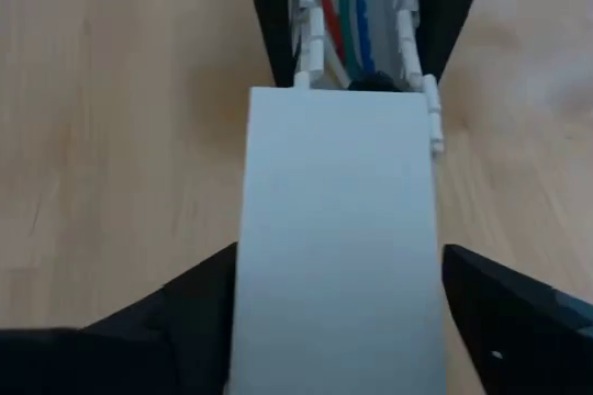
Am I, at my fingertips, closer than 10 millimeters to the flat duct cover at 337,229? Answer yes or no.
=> no
